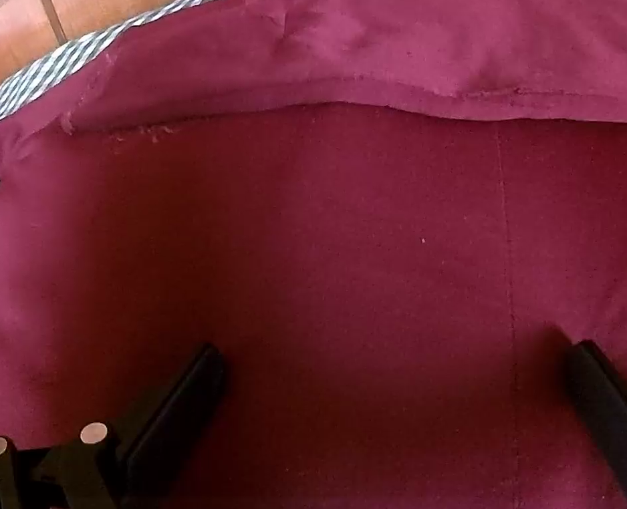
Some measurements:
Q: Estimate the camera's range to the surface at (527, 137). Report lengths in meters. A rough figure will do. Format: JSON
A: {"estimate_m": 0.14}
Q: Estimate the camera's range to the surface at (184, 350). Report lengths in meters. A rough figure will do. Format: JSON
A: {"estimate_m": 0.13}
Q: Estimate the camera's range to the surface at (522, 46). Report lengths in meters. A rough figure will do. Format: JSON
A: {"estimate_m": 0.17}
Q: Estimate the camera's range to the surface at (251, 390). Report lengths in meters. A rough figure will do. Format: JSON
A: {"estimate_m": 0.11}
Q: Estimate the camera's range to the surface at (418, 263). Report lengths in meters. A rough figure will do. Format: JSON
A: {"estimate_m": 0.12}
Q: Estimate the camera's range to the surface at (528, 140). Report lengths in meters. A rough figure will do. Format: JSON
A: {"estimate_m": 0.14}
